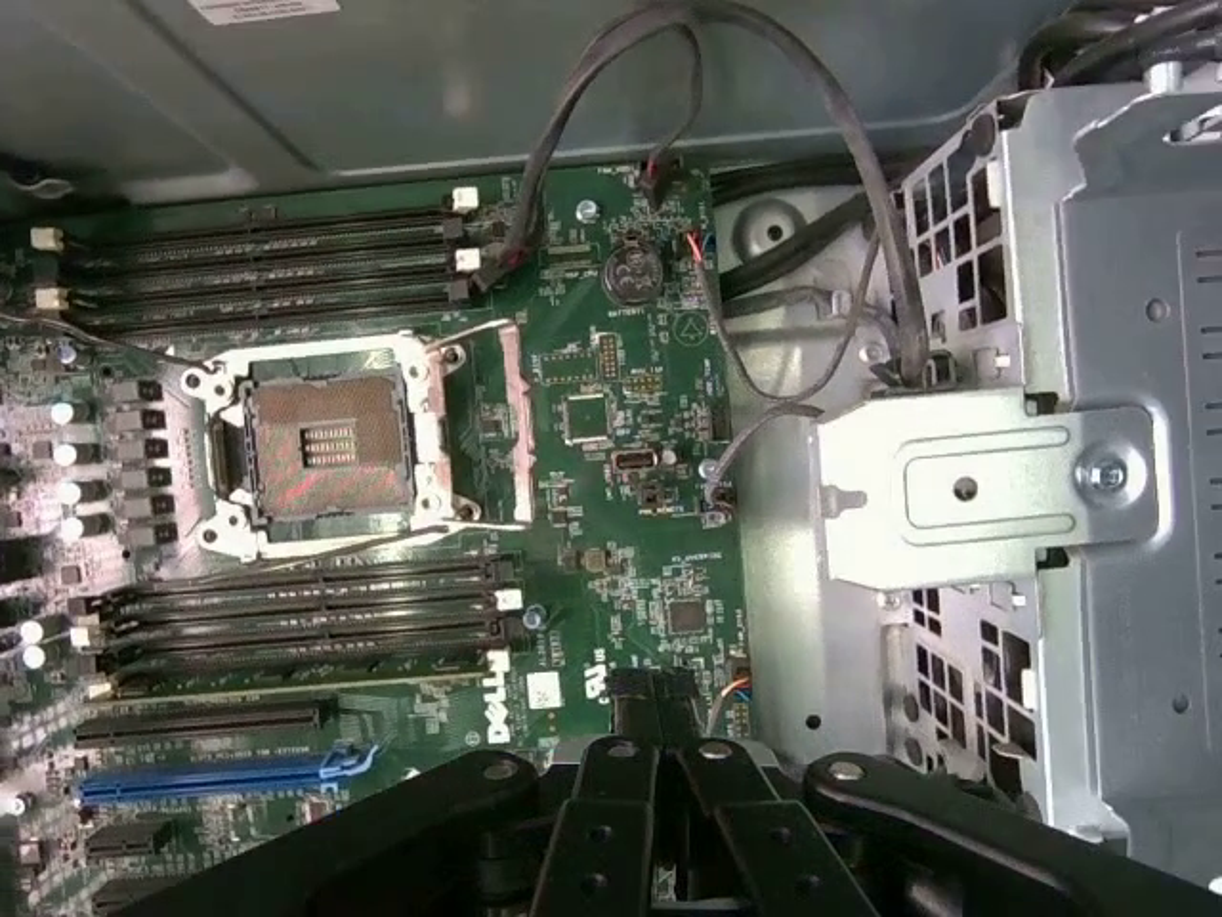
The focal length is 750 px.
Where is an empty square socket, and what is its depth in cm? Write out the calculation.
Position in the image: (316, 449)
Edges: (248, 453), (410, 440)
Span in the image = sqrt((410 - 248)^2 + (453 - 440)^2) = 163 px
Real span ≈ 5.9 cm
Depth = focal length * real span / span in the image = 750 * 5.9 / 163 = 27.1 cm
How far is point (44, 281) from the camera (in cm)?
25.2
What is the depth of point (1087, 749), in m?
0.197
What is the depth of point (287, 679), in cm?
26.9
